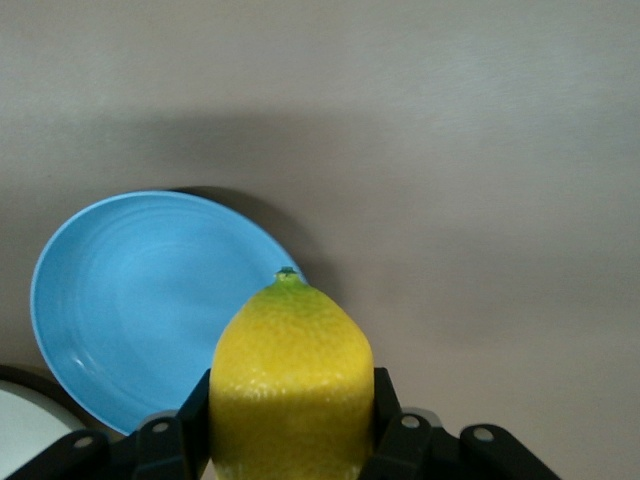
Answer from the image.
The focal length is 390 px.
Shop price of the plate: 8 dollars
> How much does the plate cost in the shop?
8 dollars
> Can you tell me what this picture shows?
A black gripper is holding a yellow lemon in front of a blue plate on a plain greyish surface, with part of a pale round object at the lower left.
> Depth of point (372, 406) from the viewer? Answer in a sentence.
Point (372, 406) appears at a camera distance of 12.6 centimetres.
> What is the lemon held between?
The black gripper's fingers
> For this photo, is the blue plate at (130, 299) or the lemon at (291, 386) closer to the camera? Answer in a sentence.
Of the blue plate at (130, 299) and the lemon at (291, 386), nearest the camera position is the lemon.
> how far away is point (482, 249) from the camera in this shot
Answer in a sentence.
The camera is separated from point (482, 249) by 25.5 centimetres.
